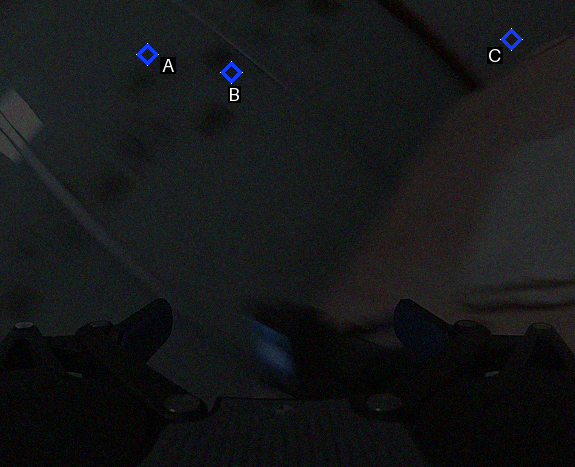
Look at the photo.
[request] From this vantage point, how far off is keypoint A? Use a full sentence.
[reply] Looking through the camera, keypoint A is about 0.946 metres away.
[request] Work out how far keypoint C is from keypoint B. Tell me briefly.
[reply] Straight-line distance, keypoint C to keypoint B: 1.225 metres.
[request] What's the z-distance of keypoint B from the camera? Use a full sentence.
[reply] Keypoint B lies at roughly 1.047 metres from the camera.
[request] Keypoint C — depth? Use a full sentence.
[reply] Relative to the camera, keypoint C sits at a depth of 1.085 metres.
